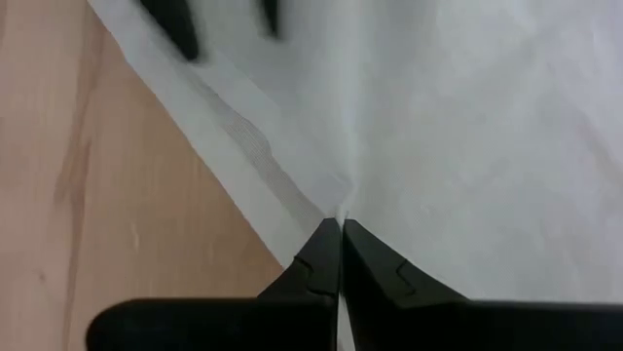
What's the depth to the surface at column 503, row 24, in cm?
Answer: about 11.9 cm
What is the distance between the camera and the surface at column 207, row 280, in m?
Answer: about 0.125 m
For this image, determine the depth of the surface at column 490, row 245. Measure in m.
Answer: about 0.120 m
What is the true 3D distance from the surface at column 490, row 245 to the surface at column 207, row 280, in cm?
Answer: about 11.0 cm
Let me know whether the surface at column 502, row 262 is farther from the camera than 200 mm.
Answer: no
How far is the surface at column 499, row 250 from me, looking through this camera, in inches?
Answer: about 4.7 in
